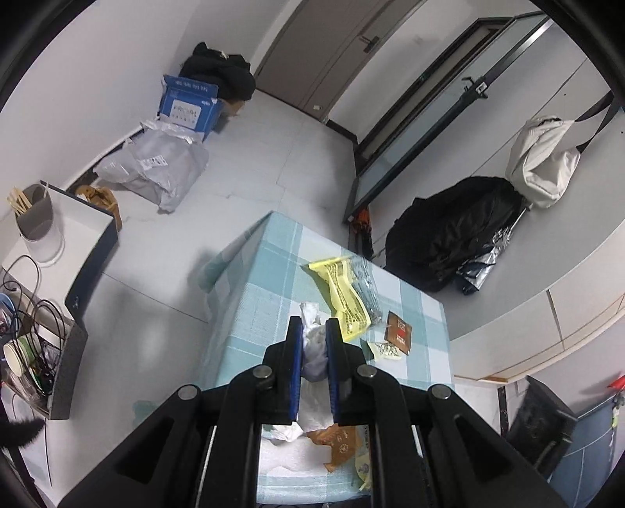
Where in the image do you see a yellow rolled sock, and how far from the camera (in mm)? I can't answer that: there isn't a yellow rolled sock in the photo.
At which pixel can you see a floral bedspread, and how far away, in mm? I can't spot any floral bedspread.
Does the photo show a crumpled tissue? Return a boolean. True
